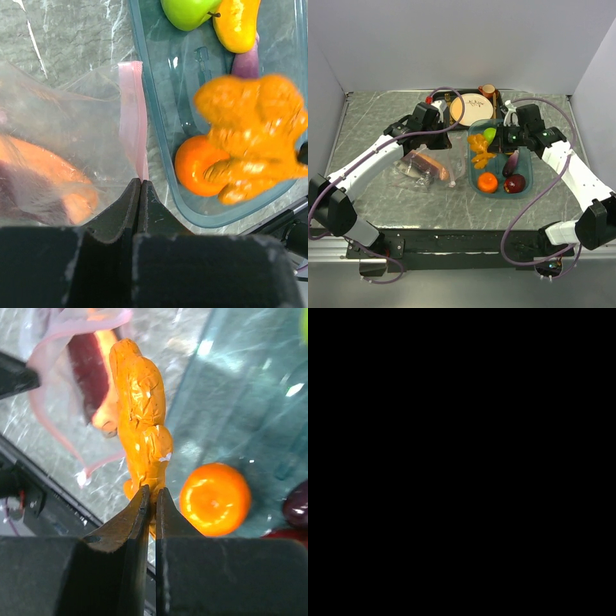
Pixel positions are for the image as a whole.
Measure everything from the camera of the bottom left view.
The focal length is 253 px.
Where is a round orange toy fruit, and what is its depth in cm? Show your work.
Pixel: (215, 499)
Endpoints: (191, 474), (241, 523)
Size in pixels = √((241 - 191)² + (523 - 474)²) = 70 px
True size ≈ 7.8 cm
Depth = focal length × true size / size in pixels = 253 × 7.8 / 70 = 28.2 cm
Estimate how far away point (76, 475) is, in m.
0.47
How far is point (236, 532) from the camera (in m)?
0.33
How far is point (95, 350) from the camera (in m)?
0.36
